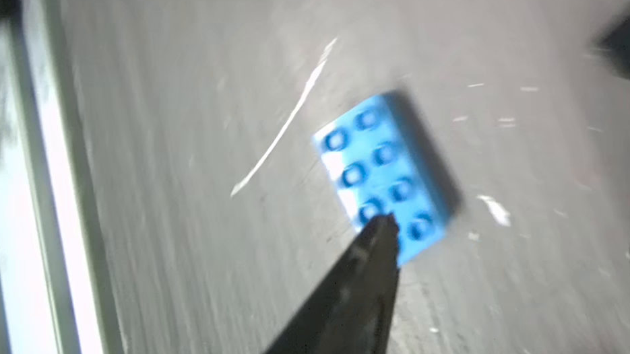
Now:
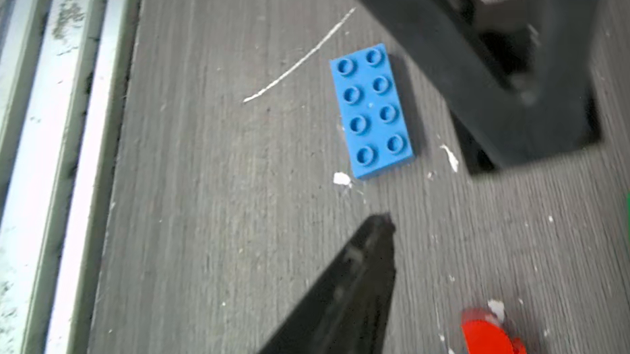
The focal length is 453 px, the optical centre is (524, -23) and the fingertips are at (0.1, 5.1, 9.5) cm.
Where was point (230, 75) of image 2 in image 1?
[206, 164]
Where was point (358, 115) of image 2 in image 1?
[365, 200]
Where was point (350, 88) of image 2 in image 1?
[347, 168]
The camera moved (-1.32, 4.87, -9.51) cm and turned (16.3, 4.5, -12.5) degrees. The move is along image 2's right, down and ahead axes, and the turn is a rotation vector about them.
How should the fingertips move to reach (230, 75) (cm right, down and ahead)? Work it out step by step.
Match in image 1: (206, 164)
Lens distortion: small
With the camera's turn undone = (206, 164) rotated by (-16.3, -4.5, 12.5) degrees = (33, 257)
Parallax in x = 33 − 230 = -197 px
Pixels from centre = 33 − 524 = -491 px
Depth = (focal length × move right − pixels from centre × move ahead) ÷ parallax = (453 × (-1.32) − (-491) × (-9.51)) ÷ (-197) = (-597.96 − 4669.41) ÷ (-197) = -5267.37 ÷ (-197) = 26.7 cm
Right of the camera ≈ -17.3 cm
Down from the camera ≈ 5.4 cm
Offset = (right, down, depth) − fingertips = (-17.3, 5.4, 26.7) − (0.1, 5.1, 9.5) = (-17.4, 0.3, 17.2) cm
Would closing now pinch that exact spot? no
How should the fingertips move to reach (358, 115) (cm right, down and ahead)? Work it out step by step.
Match in image 1: (365, 200)
Lens distortion: small
With the camera's turn undone = (365, 200) rotated by (-16.3, -4.5, 12.5) degrees = (213, 346)
Parallax in y = 346 − 115 = 231 px
Pixels from centre = 346 − (-23) = 369 px
Depth = (focal length × move down − pixels from centre × move ahead) ÷ parallax = (453 × 4.87 − 369 × (-9.51)) ÷ 231 = (2206.11 − (-3509.19)) ÷ 231 = 5715.3 ÷ 231 = 24.7 cm
Right of the camera ≈ -9.1 cm
Down from the camera ≈ 7.0 cm
Offset = (right, down, depth) − fingertips = (-9.1, 7.0, 24.7) − (0.1, 5.1, 9.5) = (-9.2, 1.9, 15.2) cm
Would closing now pinch that exact spot? no
